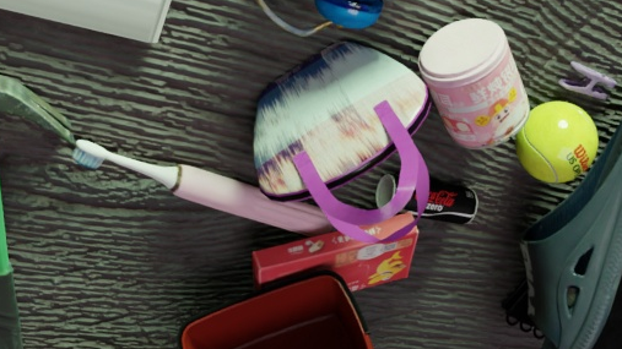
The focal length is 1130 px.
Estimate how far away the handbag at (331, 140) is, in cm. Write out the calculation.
Edges: (354, 41), (354, 239)
Real size ≈ 13.9 cm
Size in pixels = 239 − 41 = 198 px
Distance from the camera = focal length × real size ÷ size in pixels = 1130 × 13.9 ÷ 198 = 79.3 cm
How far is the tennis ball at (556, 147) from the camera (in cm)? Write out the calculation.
Edges: (556, 100), (557, 184)
Real size ≈ 6.8 cm
Size in pixels = √((557 − 556)² + (184 − 100)²) = 84 px
Distance from the camera = focal length × real size ÷ size in pixels = 1130 × 6.8 ÷ 84 = 91.5 cm
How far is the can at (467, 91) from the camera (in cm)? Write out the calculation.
Edges: (449, 23), (501, 142)
Real size ≈ 9.8 cm
Size in pixels = √((501 − 449)² + (142 − 23)²) = 130 px
Distance from the camera = focal length × real size ÷ size in pixels = 1130 × 9.8 ÷ 130 = 85.2 cm
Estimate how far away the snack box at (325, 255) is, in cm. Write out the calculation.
Edges: (255, 283), (418, 241)
Real size ≈ 13.7 cm
Size in pixels = √((418 − 255)² + (283 − 241)²) = 168 px
Distance from the camera = focal length × real size ÷ size in pixels = 1130 × 13.7 ÷ 168 = 92.1 cm
